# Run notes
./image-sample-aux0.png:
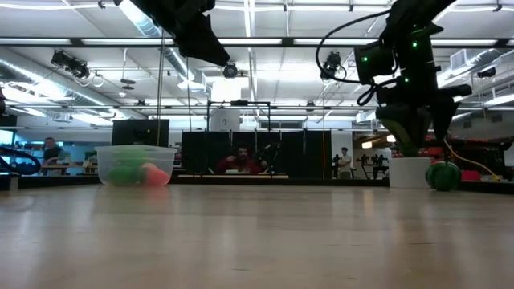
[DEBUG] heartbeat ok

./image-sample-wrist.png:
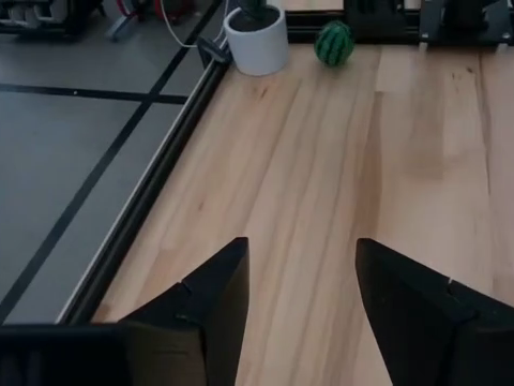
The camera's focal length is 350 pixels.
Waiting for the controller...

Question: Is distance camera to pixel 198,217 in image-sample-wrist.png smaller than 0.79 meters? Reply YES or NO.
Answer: YES.

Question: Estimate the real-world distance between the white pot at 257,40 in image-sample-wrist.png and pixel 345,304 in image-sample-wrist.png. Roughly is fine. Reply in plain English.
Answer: Taking depth into account, the white pot at 257,40 in image-sample-wrist.png and pixel 345,304 in image-sample-wrist.png are 0.39 meters apart.

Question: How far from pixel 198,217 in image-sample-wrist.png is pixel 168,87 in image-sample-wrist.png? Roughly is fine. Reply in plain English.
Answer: The distance of pixel 168,87 in image-sample-wrist.png from pixel 198,217 in image-sample-wrist.png is about 1.85 meters.

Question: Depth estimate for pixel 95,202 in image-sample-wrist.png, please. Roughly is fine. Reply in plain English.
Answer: The distance from the camera to pixel 95,202 in image-sample-wrist.png is 1.64 meters.

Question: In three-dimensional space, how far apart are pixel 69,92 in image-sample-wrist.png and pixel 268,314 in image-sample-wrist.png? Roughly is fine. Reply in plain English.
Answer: A string stretched from pixel 69,92 in image-sample-wrist.png to pixel 268,314 in image-sample-wrist.png would measure 2.37 meters.

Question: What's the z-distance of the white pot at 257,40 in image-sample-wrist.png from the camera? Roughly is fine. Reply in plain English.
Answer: From where the picture was taken, the white pot at 257,40 in image-sample-wrist.png is about 0.52 meters away.

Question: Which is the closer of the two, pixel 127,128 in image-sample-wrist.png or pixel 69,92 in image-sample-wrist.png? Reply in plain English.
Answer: Between pixel 127,128 in image-sample-wrist.png and pixel 69,92 in image-sample-wrist.png, the lens is nearest to pixel 127,128 in image-sample-wrist.png.

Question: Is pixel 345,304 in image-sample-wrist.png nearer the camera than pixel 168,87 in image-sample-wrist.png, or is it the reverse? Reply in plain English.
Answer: Of pixel 168,87 in image-sample-wrist.png and pixel 345,304 in image-sample-wrist.png, the one nearer the lens is pixel 345,304 in image-sample-wrist.png.

